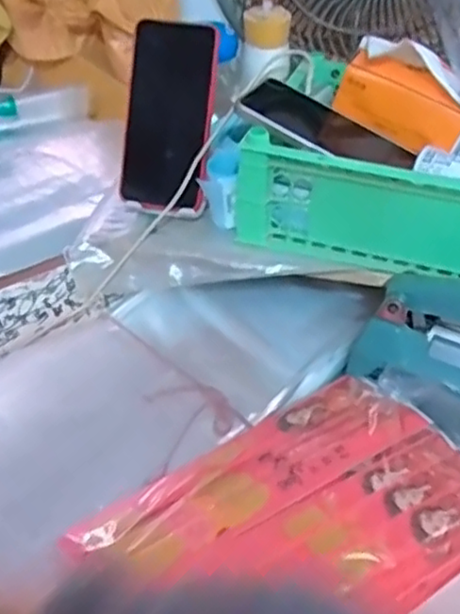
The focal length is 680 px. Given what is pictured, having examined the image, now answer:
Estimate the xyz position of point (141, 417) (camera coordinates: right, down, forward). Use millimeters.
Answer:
(-72, 90, 565)

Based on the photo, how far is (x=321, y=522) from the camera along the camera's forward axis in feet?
1.540

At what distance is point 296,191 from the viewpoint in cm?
58.8

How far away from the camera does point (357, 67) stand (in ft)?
1.963

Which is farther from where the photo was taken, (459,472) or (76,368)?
(76,368)

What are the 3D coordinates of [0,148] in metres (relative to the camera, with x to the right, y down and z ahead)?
(-0.386, -0.267, 1.159)

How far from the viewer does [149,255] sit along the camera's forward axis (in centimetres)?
62.6

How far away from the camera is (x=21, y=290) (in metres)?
0.602

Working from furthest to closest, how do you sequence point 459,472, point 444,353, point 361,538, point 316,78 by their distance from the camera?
point 316,78, point 444,353, point 459,472, point 361,538

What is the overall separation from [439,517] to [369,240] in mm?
237

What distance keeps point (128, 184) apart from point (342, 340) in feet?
0.812

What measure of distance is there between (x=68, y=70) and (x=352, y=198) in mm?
1121

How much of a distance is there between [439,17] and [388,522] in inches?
17.33

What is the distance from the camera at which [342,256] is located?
60.8cm

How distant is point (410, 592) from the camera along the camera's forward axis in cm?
45.2

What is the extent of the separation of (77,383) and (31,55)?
115.1 centimetres

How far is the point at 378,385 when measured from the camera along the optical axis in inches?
22.86

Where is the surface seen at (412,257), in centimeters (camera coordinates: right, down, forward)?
(15.9, -4.3, 58.7)

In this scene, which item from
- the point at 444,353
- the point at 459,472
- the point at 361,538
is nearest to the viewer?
the point at 361,538

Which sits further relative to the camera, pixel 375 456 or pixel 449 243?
pixel 449 243

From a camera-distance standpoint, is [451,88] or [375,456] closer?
[375,456]

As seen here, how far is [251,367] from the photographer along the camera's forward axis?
636mm

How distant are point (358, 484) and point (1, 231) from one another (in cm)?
64.2
